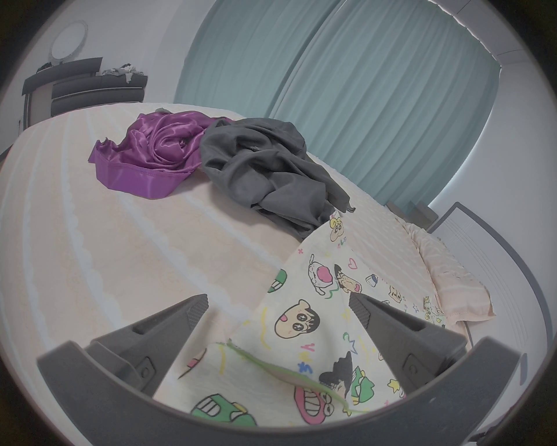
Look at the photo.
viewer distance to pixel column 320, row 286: 18.3 cm.
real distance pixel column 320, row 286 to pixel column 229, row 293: 11.5 cm.
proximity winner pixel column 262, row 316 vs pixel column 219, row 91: Pixel column 262, row 316.
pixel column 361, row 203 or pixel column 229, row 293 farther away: Pixel column 361, row 203.
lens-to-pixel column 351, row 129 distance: 108.0 cm.
